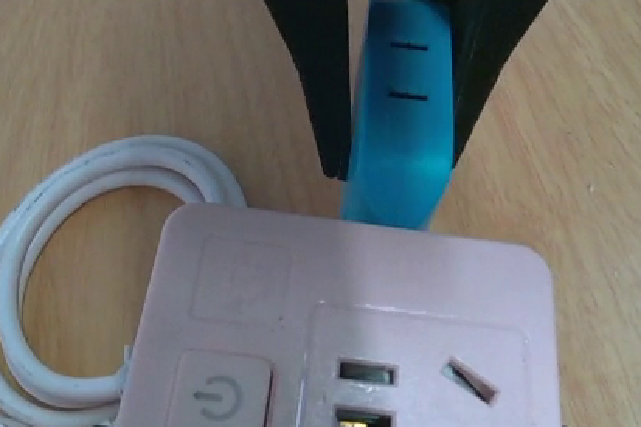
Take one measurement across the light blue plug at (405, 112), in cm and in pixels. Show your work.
Physical size: about 1.8 cm
Edge pixels: (354, 106), (452, 118)
Size in the image = sqrt((452 - 354)^2 + (118 - 106)^2) = 99 px
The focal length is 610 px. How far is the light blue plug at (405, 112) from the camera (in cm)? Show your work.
Depth = focal length * physical size / size in the image = 610 * 1.8 / 99 = 11.1 cm
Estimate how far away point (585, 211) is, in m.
0.179
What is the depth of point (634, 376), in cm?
15.6
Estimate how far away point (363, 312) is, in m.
0.085
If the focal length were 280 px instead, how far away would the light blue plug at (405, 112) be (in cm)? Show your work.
Depth = focal length * physical size / size in the image = 280 * 1.8 / 99 = 5.1 cm
